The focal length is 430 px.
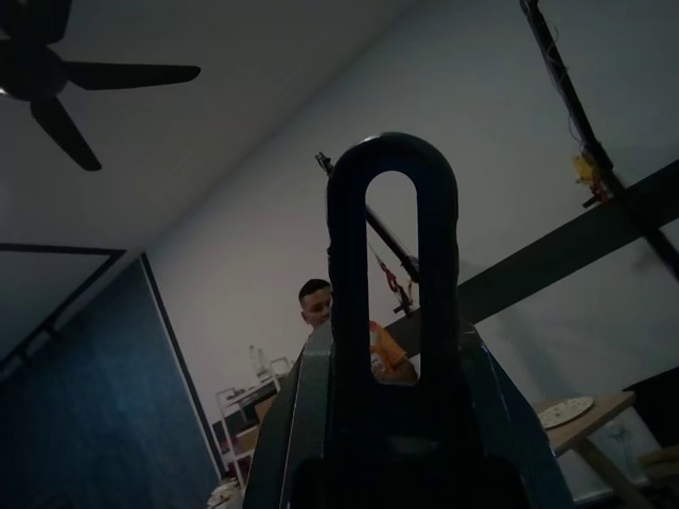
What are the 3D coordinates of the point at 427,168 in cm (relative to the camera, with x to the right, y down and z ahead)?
(1.5, -1.5, 7.3)

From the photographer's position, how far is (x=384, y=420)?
0.245ft

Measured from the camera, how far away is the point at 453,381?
0.250 feet

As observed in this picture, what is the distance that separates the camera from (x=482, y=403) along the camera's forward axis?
0.238 ft

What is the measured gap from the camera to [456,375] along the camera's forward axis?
77 mm

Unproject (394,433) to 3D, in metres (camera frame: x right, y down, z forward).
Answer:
(0.009, 0.031, 0.075)

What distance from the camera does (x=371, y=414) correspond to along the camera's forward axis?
0.244 ft

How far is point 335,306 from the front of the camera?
0.256 ft

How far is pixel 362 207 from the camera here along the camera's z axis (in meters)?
0.076

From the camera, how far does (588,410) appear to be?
1.044m

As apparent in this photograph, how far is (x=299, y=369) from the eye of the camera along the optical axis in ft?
0.283
